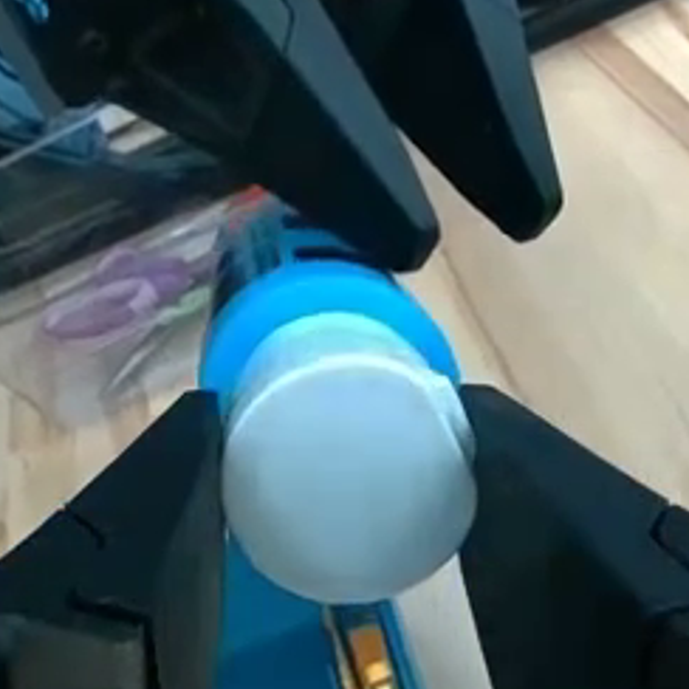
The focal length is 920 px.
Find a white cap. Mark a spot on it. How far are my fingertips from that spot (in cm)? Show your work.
Where the fingertips would meet: at (358, 441), depth ≈ 10.9 cm
White cap: at (345, 441), depth ≈ 9.2 cm
Ahead = object depth - fingertip depth = 9.2 - 10.9 = -1.7 cm
Right of the fingertips ≈ -0.3 cm
Down from the fingertips ≈ -0.3 cm
Distance = √(ahead² + right² + down²) = √((-1.7)² + (-0.3)² + (-0.3)²) = 1.8 cm
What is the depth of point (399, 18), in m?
0.171
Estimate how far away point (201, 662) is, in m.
0.085
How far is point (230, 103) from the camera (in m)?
0.149
